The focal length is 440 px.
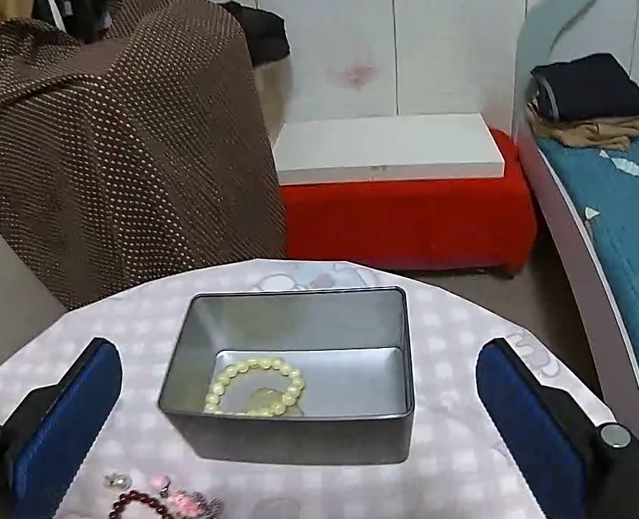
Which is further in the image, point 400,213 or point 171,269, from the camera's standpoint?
point 400,213

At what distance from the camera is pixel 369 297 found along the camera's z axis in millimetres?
288

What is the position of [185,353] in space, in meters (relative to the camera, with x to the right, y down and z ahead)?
(-0.086, 0.062, 0.277)

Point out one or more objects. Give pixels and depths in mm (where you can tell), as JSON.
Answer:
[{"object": "pale bead bracelet", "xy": [257, 387]}, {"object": "red bench", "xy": [407, 218], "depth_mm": 1161}, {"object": "grey metal tin", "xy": [292, 438], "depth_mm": 238}]

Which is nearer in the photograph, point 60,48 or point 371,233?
point 60,48

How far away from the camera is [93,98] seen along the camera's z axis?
0.564 meters

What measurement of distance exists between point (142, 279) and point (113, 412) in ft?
1.525

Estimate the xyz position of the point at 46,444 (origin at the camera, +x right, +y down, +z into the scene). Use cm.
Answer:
(-5.1, 3.7, 6.8)

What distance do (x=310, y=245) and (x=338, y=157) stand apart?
0.861 feet

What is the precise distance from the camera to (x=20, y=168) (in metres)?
0.681

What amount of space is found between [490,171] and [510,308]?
1.320 feet

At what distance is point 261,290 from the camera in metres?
0.393

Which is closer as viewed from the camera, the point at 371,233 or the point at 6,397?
the point at 6,397

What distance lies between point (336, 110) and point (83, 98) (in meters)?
0.909

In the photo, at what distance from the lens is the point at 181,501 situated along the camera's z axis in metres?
0.245

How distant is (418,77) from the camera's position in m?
1.237

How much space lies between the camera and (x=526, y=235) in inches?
45.31

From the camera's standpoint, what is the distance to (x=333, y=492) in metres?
0.252
